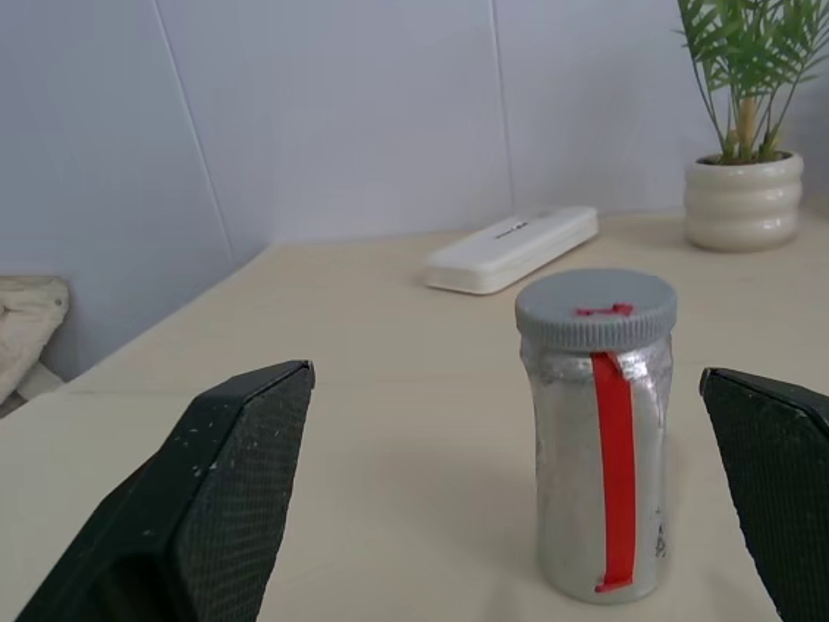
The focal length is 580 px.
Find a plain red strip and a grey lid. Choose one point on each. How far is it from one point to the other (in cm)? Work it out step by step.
Plain red strip: at (614, 393), depth ≈ 18.2 cm
Grey lid: at (575, 310), depth ≈ 18.6 cm
Difference in the image plane ≈ 2.9 cm
Depth difference = 18.6 - 18.2 = 0.4 cm
Straight-line distance = sqrt(difference in the image plane^2 + depth difference^2) = sqrt(2.9^2 + 0.4^2) = 2.9 cm
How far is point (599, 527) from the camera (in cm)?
19.8
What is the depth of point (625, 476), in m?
0.19
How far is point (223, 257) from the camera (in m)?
0.89
